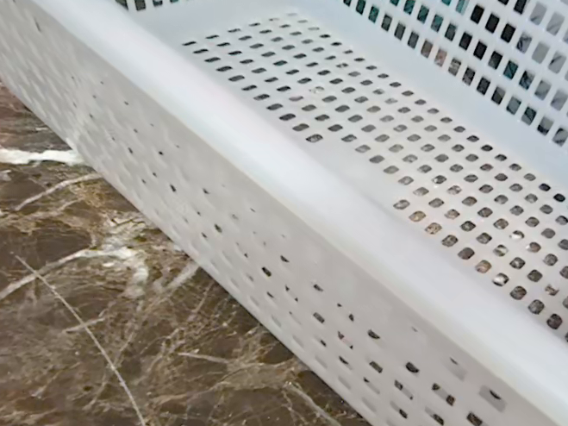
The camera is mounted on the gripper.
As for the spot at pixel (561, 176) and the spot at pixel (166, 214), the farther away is the spot at pixel (561, 176).
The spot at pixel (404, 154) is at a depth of 0.304 metres.
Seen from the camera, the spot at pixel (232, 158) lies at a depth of 0.131 metres.
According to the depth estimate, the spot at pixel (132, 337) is 0.211 metres from the camera.
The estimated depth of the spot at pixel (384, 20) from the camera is 0.361 metres.
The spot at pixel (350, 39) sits 0.376 metres from the camera.
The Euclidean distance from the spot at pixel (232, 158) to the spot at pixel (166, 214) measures 0.093 metres.
